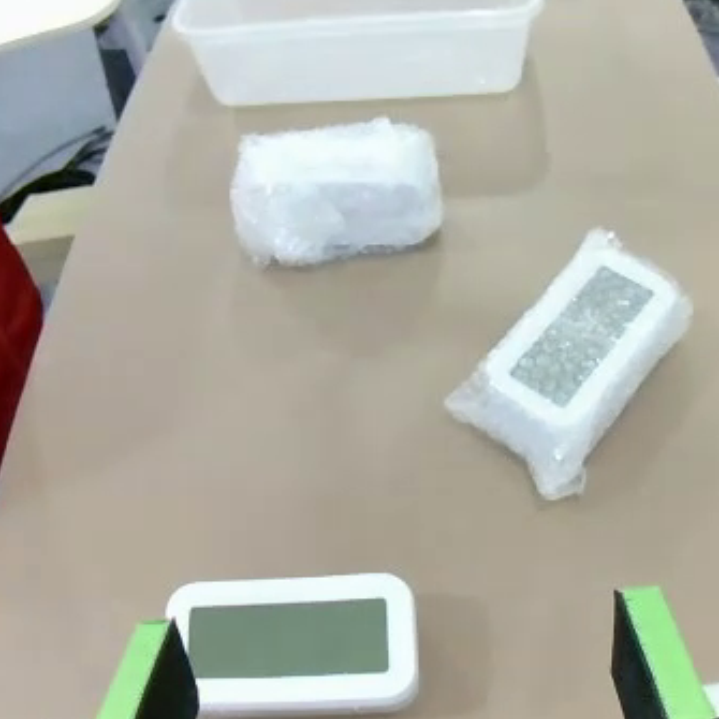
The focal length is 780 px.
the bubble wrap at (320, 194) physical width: 9.7 cm
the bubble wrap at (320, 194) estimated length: 15.0 cm
